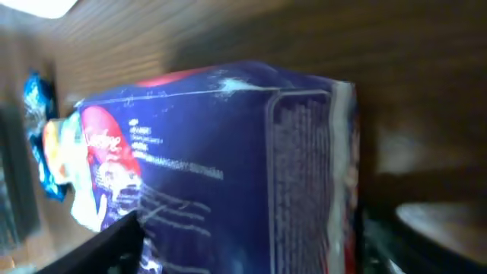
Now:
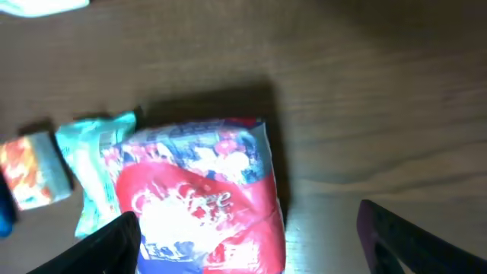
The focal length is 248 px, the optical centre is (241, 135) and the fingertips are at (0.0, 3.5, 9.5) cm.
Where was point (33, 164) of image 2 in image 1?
[54, 145]
